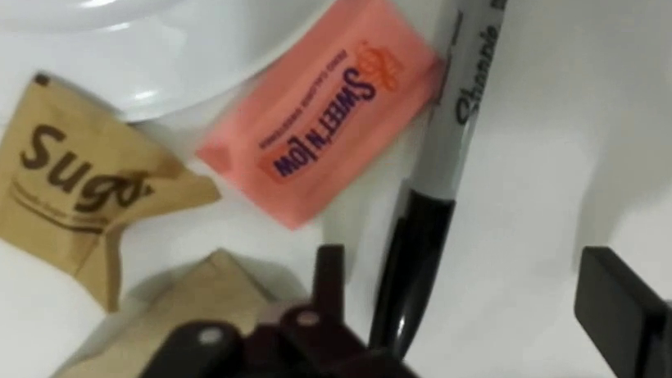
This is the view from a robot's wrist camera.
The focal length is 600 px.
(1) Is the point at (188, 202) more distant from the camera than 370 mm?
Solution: No.
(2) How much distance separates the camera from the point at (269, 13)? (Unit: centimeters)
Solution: 14.6 cm.
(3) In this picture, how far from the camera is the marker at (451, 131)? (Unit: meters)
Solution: 0.150 m.
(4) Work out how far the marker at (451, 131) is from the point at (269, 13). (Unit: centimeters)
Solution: 5.3 cm.
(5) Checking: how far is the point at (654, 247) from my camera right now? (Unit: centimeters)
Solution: 17.2 cm.
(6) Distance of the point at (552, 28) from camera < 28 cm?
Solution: Yes.
